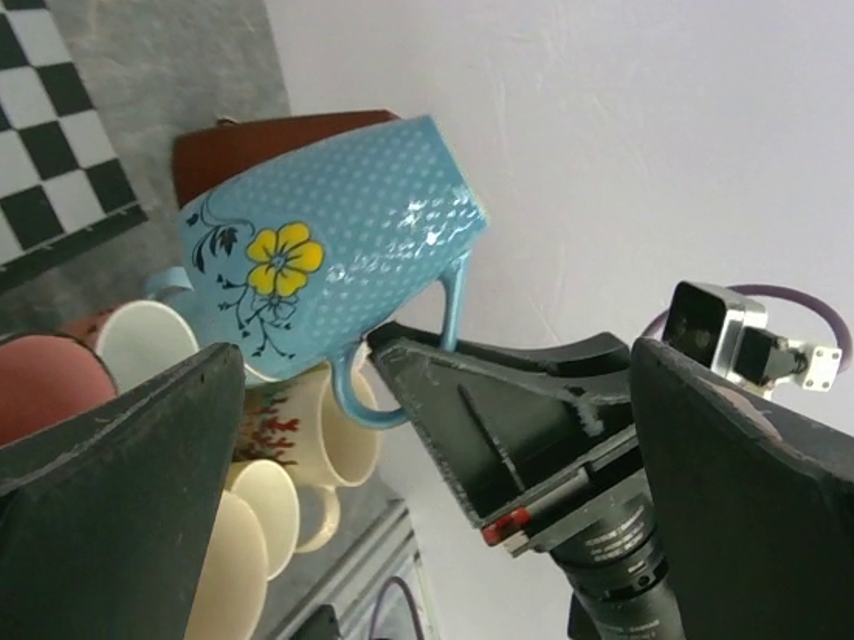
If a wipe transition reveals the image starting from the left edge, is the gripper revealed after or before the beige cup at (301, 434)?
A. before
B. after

B. after

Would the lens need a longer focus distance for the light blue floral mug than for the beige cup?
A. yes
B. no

B. no

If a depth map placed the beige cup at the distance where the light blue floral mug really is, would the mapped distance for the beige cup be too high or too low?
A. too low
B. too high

A. too low

